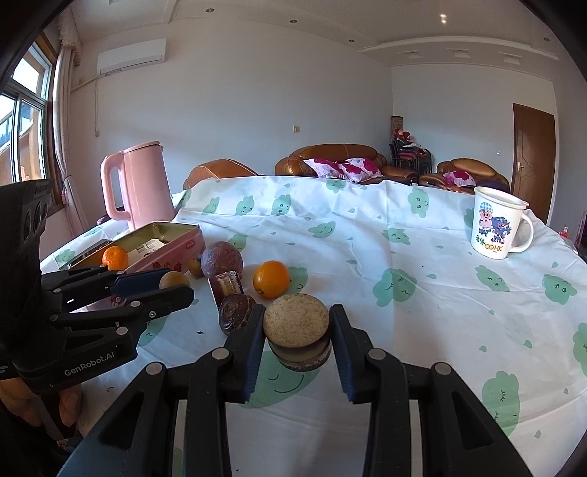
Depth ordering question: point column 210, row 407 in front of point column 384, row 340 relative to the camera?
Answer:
Yes.
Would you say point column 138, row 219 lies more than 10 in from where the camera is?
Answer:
Yes.
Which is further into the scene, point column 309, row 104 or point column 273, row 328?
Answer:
point column 309, row 104
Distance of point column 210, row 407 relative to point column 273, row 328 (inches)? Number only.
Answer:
2.3
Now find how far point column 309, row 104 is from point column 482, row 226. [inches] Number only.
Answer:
127.1
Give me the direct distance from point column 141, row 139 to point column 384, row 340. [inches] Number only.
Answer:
104.0
